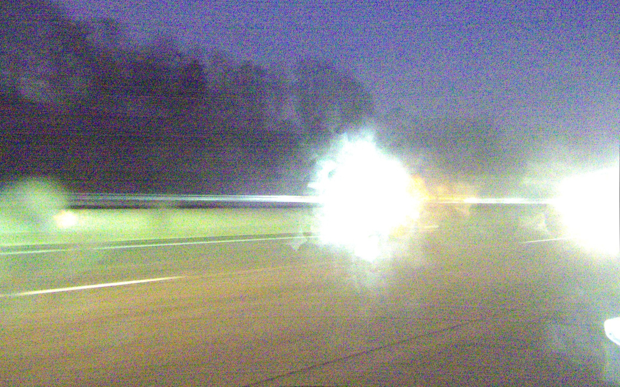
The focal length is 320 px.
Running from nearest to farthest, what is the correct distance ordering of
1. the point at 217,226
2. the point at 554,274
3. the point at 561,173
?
the point at 554,274 → the point at 217,226 → the point at 561,173

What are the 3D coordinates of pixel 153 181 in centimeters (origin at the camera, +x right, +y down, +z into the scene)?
(-1787, -153, 3575)

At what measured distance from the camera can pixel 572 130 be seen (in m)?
26.3

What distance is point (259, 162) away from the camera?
42.9 meters

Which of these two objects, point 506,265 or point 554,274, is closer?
point 554,274

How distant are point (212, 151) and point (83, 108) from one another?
2164 cm

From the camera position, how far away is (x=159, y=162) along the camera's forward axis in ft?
120

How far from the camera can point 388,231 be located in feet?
41.6

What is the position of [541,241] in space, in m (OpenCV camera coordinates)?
(7.69, 1.47, 10.69)

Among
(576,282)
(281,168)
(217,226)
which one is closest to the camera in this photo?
(576,282)

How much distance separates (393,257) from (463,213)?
12.4 metres

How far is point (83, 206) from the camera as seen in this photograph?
9.23 m

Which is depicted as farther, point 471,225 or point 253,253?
point 471,225

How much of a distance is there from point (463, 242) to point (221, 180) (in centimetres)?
3443

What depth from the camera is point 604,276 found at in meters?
5.98

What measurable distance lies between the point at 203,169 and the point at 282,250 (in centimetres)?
3301

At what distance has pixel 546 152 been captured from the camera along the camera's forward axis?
90.5ft

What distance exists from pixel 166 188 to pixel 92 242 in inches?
1060

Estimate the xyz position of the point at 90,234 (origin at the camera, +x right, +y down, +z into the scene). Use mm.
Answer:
(-6386, 1081, 9136)

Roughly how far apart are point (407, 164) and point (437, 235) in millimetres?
22328

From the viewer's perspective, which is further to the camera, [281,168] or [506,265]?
[281,168]

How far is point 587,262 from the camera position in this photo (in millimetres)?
7579

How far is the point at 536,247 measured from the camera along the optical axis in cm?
956
